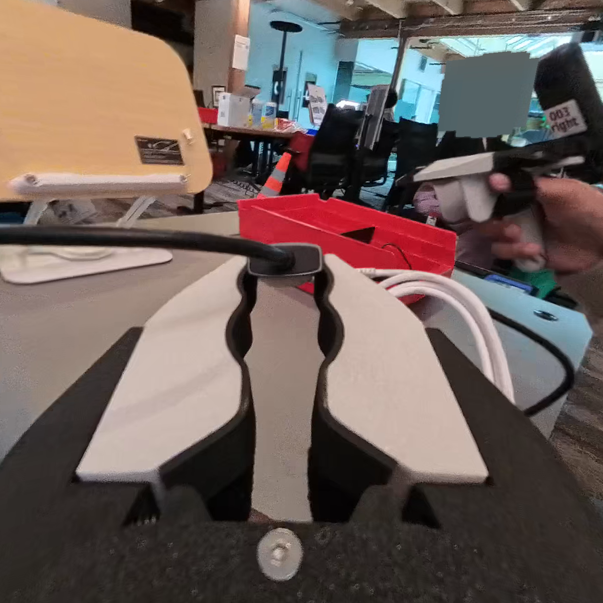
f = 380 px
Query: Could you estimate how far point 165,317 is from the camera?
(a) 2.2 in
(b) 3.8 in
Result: b
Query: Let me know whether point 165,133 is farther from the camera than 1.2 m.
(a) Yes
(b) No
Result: b
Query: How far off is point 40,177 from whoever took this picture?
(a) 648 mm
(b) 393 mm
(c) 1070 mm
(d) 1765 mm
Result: b
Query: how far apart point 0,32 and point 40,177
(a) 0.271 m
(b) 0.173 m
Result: b
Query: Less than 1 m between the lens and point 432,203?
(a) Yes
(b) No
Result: b
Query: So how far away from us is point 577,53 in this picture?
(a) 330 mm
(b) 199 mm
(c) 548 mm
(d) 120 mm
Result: a
